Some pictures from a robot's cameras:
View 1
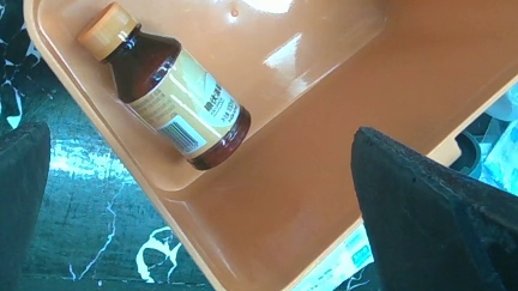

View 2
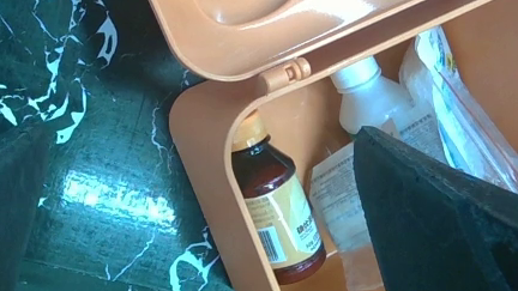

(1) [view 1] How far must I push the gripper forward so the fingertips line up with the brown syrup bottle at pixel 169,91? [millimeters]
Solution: 79 millimetres
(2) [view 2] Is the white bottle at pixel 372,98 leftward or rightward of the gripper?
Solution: Right
